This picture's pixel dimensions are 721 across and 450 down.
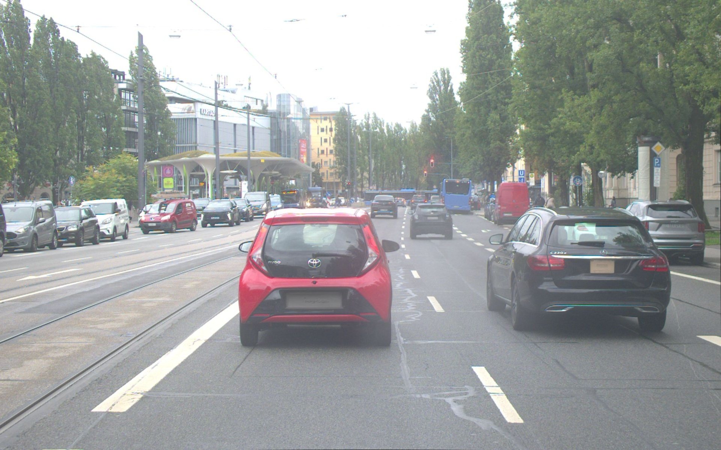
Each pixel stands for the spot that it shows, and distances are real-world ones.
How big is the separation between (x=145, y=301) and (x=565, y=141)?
60704mm

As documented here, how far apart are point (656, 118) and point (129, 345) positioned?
4174 centimetres

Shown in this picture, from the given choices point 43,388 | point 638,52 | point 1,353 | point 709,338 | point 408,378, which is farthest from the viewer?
point 638,52

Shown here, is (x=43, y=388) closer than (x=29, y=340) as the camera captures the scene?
Yes

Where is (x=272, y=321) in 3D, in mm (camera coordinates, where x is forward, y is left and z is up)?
(12798, 848, -996)

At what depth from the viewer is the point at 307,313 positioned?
12912mm

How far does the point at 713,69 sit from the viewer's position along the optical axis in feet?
128

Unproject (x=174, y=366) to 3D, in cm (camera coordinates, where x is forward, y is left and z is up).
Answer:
(1196, 171, -136)

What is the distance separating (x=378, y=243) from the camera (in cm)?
1299

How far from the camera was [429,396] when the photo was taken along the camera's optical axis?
33.9 ft

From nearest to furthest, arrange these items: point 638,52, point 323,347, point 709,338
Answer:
1. point 323,347
2. point 709,338
3. point 638,52

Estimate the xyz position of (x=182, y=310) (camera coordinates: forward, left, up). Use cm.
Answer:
(1815, 248, -126)

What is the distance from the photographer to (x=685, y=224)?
1295 inches

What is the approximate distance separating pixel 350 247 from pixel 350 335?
3.10 ft

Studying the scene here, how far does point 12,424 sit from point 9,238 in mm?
32721

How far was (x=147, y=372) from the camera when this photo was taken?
11.7 meters

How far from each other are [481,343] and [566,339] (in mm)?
1027

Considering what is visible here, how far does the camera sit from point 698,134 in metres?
53.7

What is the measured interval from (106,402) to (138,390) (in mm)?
689

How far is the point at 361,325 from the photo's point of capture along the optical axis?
12786 millimetres

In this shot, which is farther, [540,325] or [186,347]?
[540,325]

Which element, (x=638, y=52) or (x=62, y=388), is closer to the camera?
(x=62, y=388)

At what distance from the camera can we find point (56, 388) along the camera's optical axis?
34.5 feet
